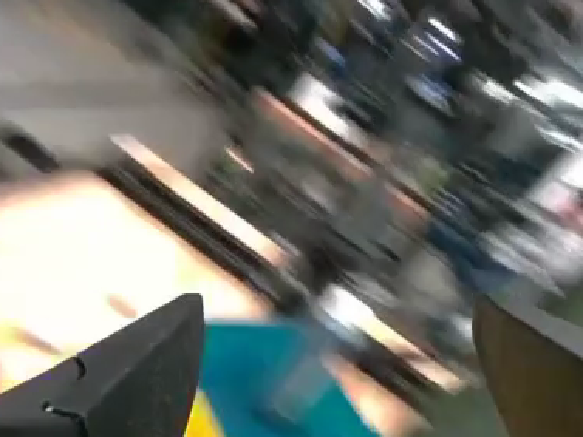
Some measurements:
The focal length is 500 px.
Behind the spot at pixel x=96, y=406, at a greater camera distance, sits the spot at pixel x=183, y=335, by 2.9 cm.
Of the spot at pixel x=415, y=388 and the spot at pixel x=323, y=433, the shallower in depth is the spot at pixel x=323, y=433.
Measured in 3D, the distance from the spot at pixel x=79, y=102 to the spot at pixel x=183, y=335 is 346.3 cm.
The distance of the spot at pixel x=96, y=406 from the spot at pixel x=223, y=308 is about 61.8 cm.
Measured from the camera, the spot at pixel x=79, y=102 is 320.1 cm away.
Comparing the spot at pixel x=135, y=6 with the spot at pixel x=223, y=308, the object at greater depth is the spot at pixel x=135, y=6.
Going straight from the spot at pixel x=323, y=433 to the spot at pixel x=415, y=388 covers 25.0 cm.
